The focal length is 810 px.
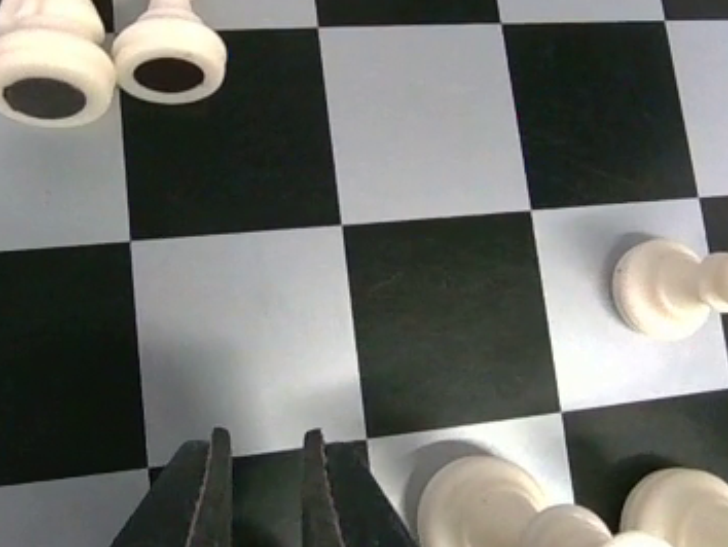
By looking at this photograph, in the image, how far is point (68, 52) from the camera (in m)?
0.10

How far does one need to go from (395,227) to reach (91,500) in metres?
0.06

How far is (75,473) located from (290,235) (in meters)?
0.04

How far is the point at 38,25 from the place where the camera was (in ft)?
0.33

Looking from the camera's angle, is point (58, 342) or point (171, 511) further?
point (58, 342)

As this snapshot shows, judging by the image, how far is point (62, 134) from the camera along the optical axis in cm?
11.1

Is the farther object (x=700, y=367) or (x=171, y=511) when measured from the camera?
(x=700, y=367)

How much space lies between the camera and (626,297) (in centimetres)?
13.3

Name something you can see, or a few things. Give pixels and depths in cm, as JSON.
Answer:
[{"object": "cream-white pawn", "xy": [171, 38], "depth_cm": 10.3}, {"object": "cream-white knight", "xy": [48, 19], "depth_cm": 10.1}]

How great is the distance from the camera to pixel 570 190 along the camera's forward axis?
13.5 cm

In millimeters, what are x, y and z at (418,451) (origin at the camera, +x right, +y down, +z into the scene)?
(8, 26, 123)

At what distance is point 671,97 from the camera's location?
0.14 meters

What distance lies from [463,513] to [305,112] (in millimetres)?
62

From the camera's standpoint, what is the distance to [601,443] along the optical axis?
0.13 meters

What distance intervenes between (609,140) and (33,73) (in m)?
0.09

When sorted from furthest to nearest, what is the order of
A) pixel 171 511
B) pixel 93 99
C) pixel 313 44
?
1. pixel 313 44
2. pixel 93 99
3. pixel 171 511

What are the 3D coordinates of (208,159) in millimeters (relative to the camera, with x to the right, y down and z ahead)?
(-23, -17, 117)

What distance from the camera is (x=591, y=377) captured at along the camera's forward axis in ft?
0.43
